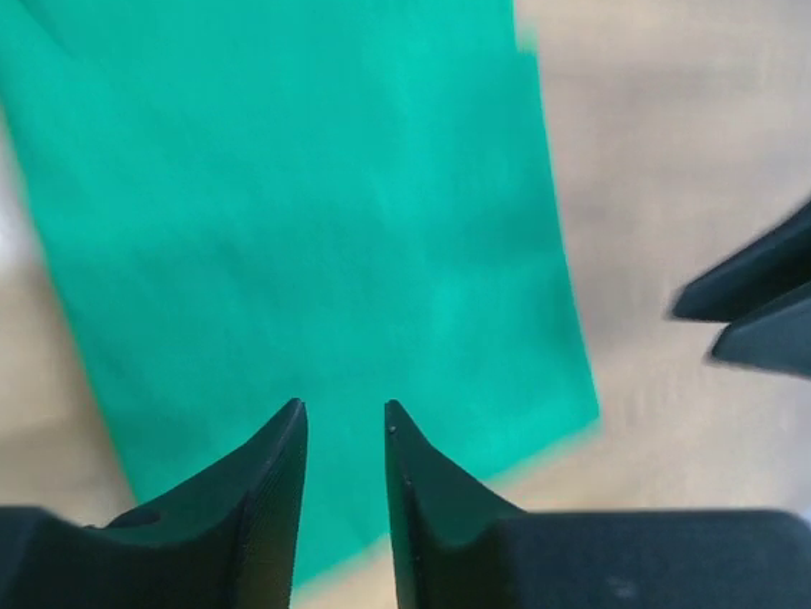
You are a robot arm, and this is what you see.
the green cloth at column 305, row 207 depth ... 8.5 inches
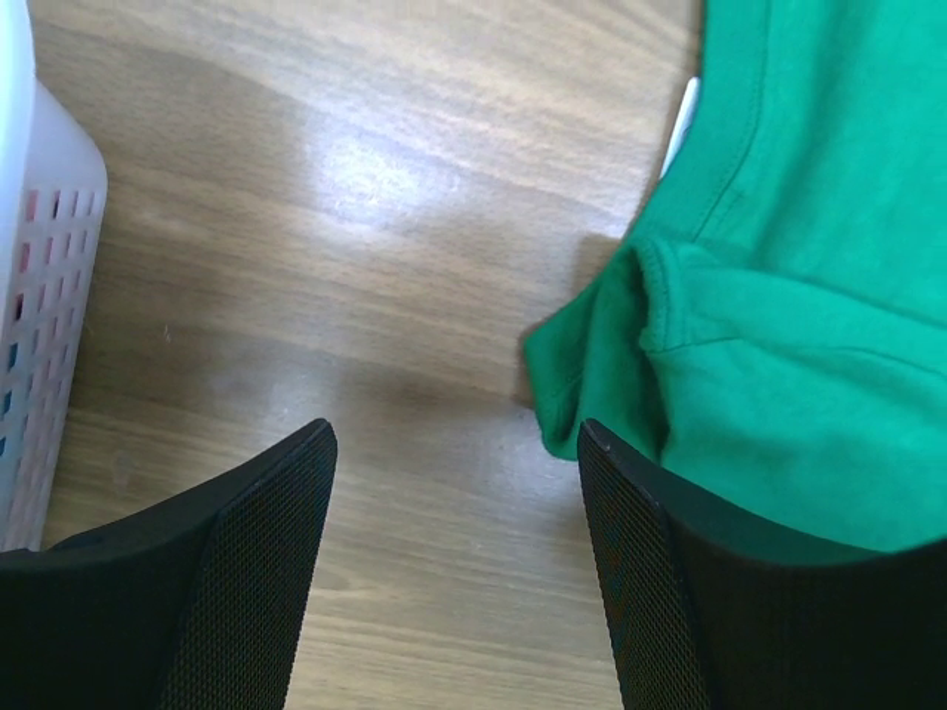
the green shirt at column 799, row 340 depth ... 7.9 inches
